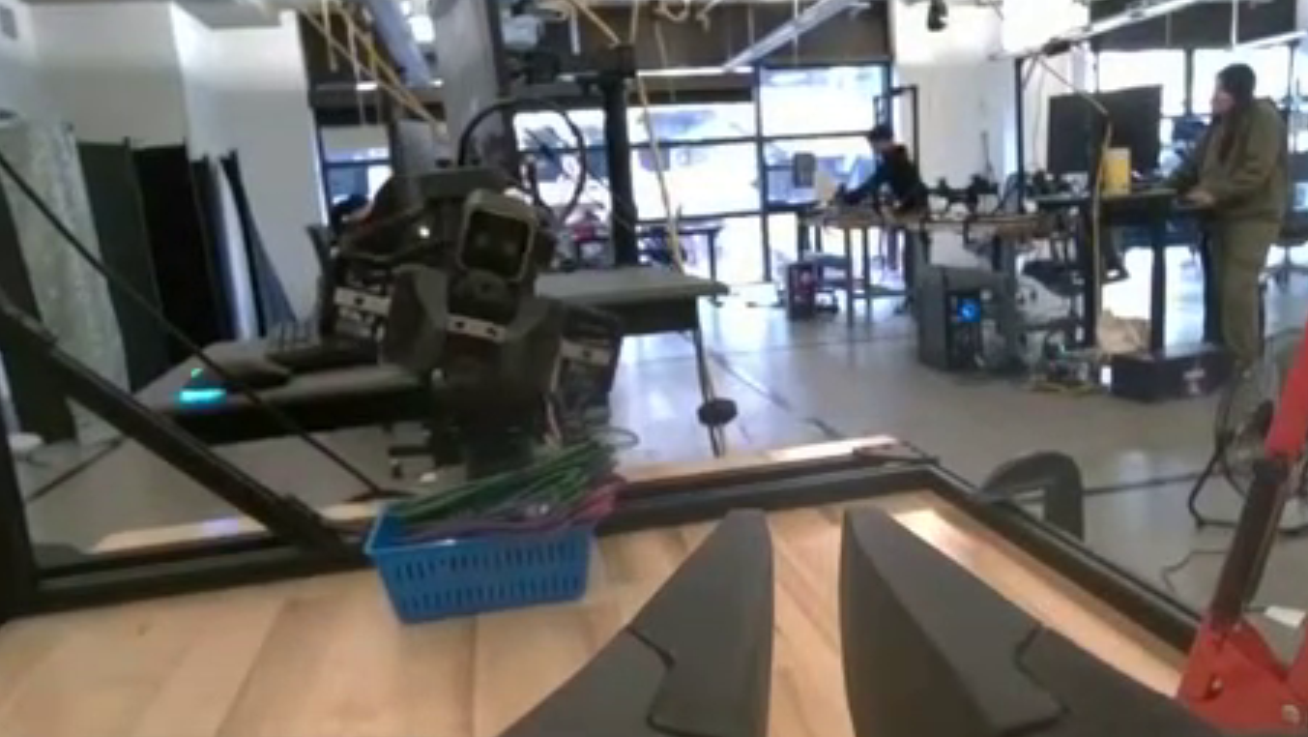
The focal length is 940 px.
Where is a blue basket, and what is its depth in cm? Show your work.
Pixel: (503, 570)
Opposite edges: (379, 564), (587, 582)
Span in pixels = √((587 - 379)² + (582 - 564)²) = 209 px
Physical span ≈ 13.6 cm
Distance from the camera = focal length × physical span / span in pixels = 940 × 13.6 / 209 = 61.2 cm
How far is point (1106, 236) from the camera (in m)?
4.767
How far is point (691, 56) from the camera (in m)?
5.662
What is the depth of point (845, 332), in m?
6.257
